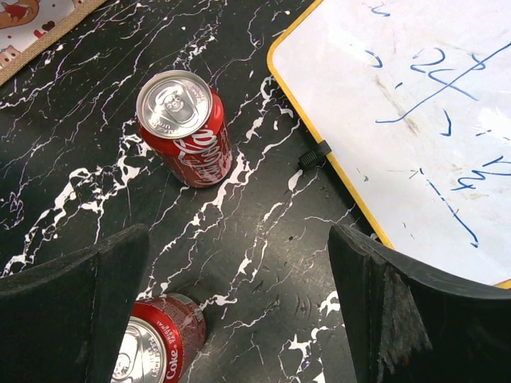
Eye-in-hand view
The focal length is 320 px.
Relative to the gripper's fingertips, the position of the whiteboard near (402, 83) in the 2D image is higher.
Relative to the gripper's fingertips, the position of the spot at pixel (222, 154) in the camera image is higher.
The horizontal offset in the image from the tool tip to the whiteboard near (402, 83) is 136 mm to the right.
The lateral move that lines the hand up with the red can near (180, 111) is 43 mm to the left.
